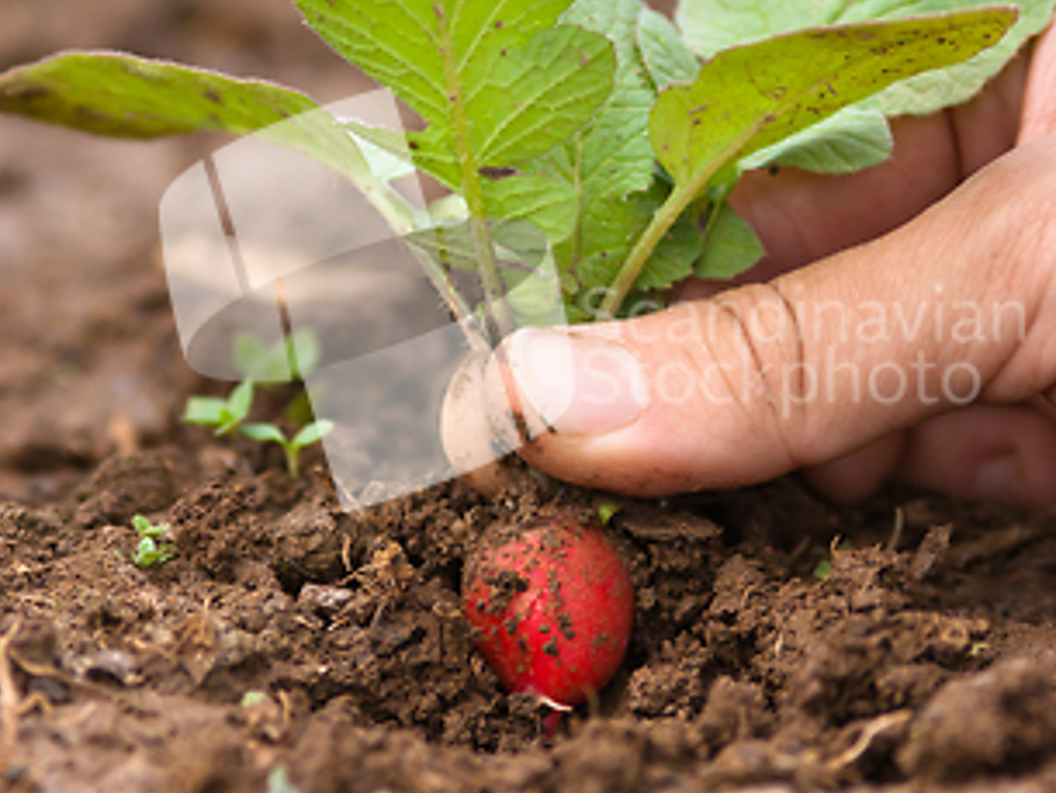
1. Could you estimate how far the red radish is from the camera? Measure in centimetres. Just the number.
20.1
2. Where along the depth axis is the point at x=991, y=548, counting from the camera? Measure in centimetres. Just the number.
22.4
3. distance camera the small sprout at x=251, y=431
Measure in centimetres. Just the number.
22.6
4. What distance separates the point at x=510, y=264 from the camera? Measure in centimetres. Just the number.
21.7
5. i need the depth for the point at x=895, y=330
Measure in centimetres. Just the number.
20.3
6. Need depth of the point at x=403, y=704 from the camera. Measure in centimetres. Just the number.
19.6
